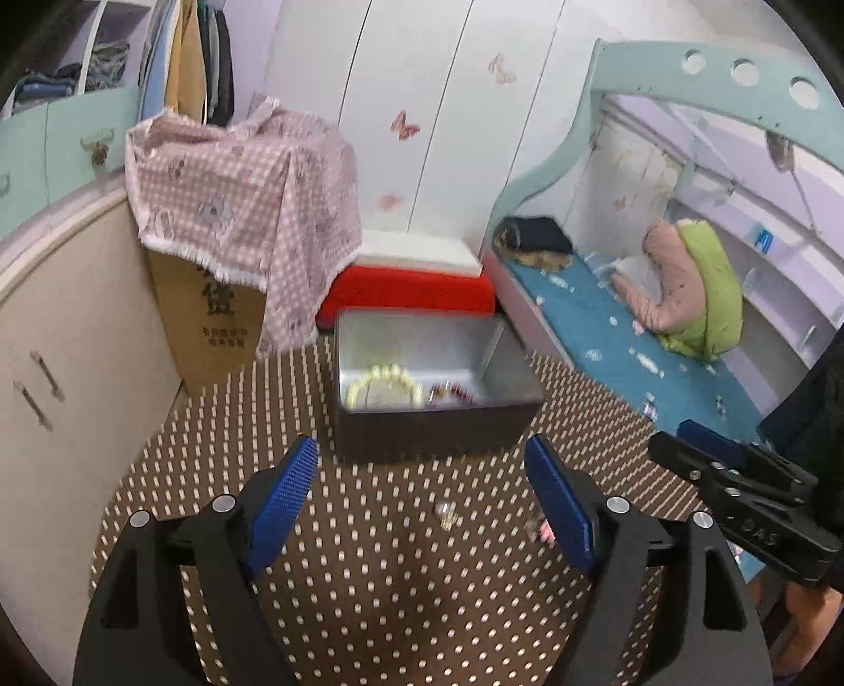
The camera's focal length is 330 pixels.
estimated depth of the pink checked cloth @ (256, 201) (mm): 564
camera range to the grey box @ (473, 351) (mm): 304
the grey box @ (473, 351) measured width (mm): 115
